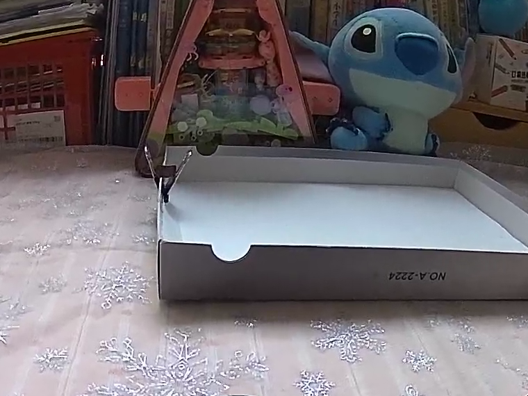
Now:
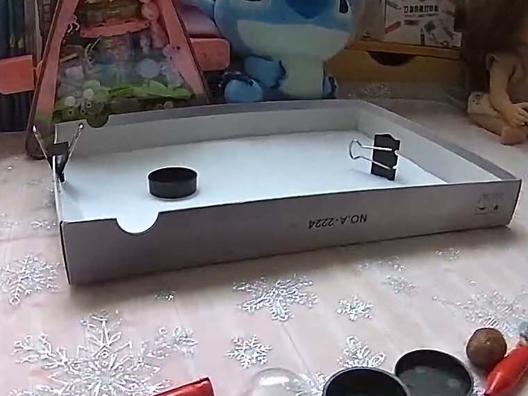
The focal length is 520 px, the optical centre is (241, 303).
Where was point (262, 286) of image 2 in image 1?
[337, 327]
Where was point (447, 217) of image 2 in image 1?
[523, 285]
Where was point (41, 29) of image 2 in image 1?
[161, 53]
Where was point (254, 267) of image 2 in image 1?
[333, 309]
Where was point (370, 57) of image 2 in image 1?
[476, 118]
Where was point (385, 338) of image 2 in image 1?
[443, 392]
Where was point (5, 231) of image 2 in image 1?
[106, 239]
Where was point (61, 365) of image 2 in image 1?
[140, 369]
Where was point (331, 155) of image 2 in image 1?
[423, 211]
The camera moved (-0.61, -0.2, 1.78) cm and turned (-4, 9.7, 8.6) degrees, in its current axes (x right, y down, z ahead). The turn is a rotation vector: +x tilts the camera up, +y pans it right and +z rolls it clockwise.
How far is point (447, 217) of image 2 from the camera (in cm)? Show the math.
In image 1: (523, 285)
Lens distortion: too large to triangulate
Estimated depth ≈ 31.0 cm
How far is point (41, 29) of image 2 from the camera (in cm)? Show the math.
In image 1: (161, 53)
Lens distortion: too large to triangulate
Estimated depth ≈ 46.9 cm
